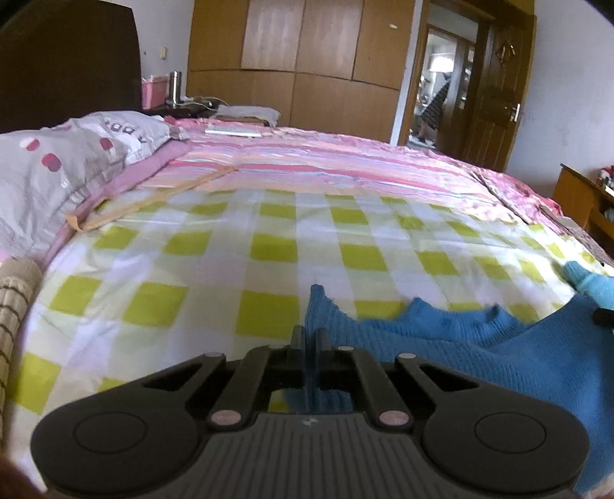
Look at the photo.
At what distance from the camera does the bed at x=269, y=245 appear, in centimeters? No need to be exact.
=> It's 35cm away.
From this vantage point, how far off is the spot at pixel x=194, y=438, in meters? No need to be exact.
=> Approximately 0.05m.
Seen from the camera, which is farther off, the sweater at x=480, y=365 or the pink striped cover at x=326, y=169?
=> The pink striped cover is the more distant one.
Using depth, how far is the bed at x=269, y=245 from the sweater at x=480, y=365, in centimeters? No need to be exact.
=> About 27cm, straight-line.
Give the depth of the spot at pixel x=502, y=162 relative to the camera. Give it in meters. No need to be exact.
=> About 2.08m from the camera.
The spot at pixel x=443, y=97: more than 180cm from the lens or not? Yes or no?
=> yes
